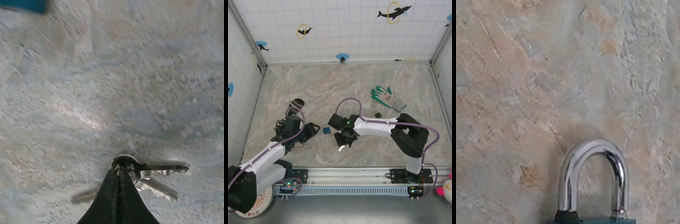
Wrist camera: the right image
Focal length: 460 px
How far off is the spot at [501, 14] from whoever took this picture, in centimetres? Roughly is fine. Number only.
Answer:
14
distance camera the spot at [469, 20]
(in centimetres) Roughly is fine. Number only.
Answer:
13
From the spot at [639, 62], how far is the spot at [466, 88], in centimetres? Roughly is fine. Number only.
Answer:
8
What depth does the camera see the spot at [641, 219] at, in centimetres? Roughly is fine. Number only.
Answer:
18
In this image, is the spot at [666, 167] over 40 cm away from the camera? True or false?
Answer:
False
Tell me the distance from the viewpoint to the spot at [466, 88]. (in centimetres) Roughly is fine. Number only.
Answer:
13
